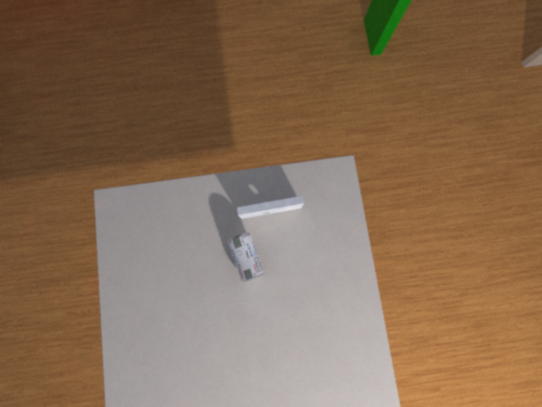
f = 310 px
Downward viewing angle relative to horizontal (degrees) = 81 deg
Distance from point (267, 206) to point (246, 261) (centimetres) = 15.6 cm
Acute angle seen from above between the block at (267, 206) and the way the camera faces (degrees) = 80 deg
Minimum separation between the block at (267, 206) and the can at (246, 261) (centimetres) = 4.6 cm
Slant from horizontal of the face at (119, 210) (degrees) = 0 deg
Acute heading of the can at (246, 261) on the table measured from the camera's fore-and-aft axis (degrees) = 20 deg
